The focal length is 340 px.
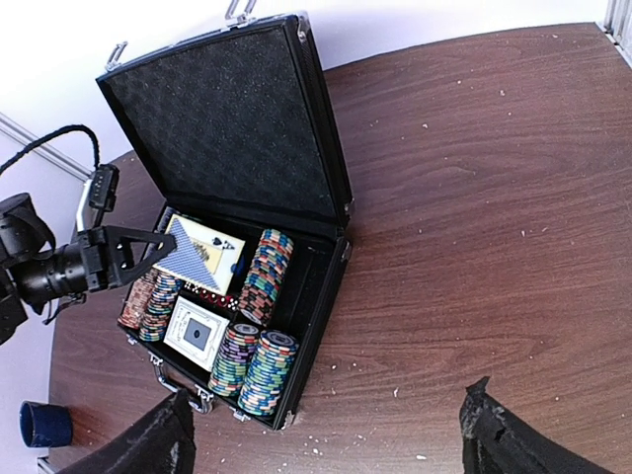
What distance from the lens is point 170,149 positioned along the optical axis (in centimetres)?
37.9

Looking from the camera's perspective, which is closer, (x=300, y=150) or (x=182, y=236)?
(x=300, y=150)

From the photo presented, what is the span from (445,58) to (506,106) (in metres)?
0.119

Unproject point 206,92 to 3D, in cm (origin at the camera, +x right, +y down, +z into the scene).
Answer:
(-10.6, -13.2, 27.9)

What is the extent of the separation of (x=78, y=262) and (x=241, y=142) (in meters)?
0.219

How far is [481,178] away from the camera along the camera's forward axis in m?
0.325

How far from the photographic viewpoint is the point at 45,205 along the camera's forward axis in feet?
2.052

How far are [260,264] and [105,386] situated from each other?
375 millimetres

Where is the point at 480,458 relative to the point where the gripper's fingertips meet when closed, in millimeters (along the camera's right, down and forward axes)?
(45, 11, -17)

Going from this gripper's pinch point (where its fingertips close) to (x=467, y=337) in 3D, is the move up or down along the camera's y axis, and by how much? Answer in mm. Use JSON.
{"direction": "down", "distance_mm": 39}

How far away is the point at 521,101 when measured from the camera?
0.334m

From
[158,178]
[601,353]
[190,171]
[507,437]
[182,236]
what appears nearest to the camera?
[507,437]

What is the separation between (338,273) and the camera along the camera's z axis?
334mm

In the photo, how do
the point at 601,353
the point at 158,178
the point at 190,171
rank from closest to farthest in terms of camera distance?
the point at 601,353, the point at 190,171, the point at 158,178

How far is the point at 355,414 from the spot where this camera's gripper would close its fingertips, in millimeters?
231

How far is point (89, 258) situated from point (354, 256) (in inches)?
10.94

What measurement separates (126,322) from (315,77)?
0.387 meters

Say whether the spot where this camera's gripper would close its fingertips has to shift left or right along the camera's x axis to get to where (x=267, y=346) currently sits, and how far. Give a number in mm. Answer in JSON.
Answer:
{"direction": "left", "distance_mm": 52}

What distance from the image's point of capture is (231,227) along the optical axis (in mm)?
396

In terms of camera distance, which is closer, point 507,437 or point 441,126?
point 507,437

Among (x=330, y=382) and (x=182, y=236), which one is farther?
(x=182, y=236)

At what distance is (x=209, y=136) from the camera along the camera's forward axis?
0.328 m

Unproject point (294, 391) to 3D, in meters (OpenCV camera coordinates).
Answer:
(-0.025, 0.152, 0.301)

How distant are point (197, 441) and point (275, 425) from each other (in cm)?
14.2

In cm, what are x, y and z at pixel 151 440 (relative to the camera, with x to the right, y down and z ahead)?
(-4.2, 5.1, 6.5)

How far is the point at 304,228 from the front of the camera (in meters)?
0.342

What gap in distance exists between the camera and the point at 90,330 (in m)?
0.493
